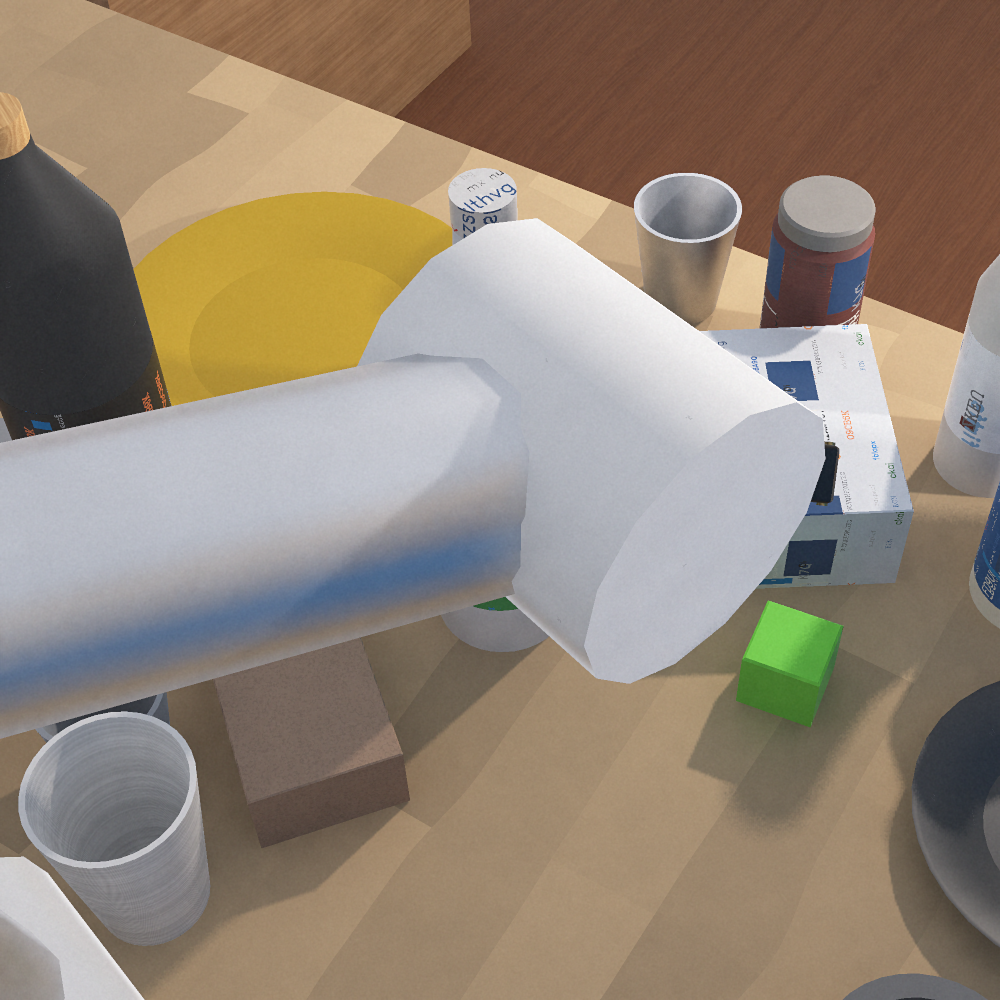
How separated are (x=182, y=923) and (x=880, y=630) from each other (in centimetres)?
41.3

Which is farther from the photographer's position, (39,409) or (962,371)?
(962,371)

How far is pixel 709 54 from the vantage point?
2.83 metres

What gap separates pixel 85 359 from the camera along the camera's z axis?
0.80 meters

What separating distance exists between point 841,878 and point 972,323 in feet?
1.03

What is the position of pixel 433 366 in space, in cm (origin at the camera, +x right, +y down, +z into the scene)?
(-1.7, -3.4, 40.8)

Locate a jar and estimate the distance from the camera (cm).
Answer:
(819, 254), 94.8 cm

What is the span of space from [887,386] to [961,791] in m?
0.30

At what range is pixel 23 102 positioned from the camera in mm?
1253

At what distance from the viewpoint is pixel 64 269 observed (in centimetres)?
76.3

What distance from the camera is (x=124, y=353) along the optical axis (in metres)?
0.82

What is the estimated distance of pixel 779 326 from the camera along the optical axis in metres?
1.00

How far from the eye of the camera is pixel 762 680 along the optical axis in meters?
0.85

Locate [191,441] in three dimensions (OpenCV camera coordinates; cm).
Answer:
(-7.3, -1.4, 37.8)

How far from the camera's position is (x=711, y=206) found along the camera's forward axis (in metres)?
1.05

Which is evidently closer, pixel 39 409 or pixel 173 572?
pixel 173 572

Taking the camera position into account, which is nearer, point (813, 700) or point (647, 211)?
point (813, 700)

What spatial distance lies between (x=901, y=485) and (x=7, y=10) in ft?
2.87
